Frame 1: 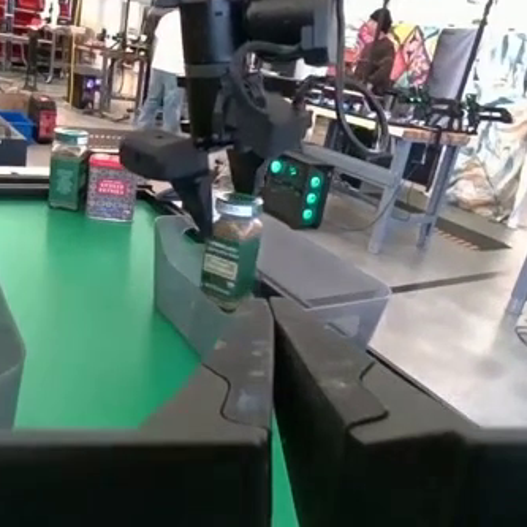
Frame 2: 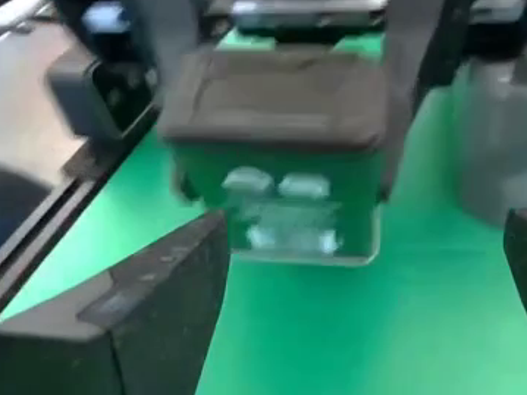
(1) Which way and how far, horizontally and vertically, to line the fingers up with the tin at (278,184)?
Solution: 2.1 cm to the left, 0.5 cm up
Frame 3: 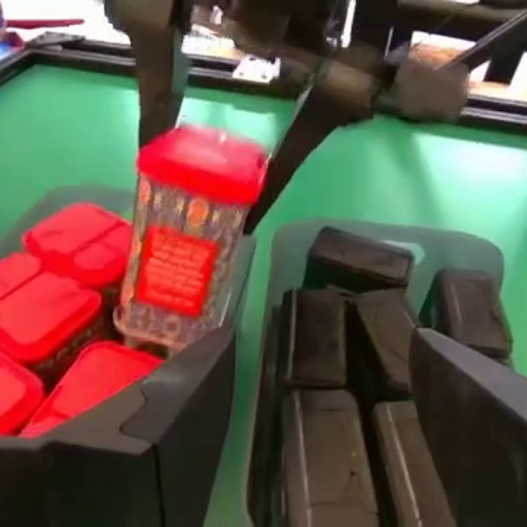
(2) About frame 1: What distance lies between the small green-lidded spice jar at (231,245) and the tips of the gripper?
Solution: 37.9 cm
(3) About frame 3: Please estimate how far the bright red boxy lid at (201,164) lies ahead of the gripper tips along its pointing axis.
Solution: 9.5 cm
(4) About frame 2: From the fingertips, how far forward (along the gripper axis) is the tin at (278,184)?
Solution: 1.7 cm
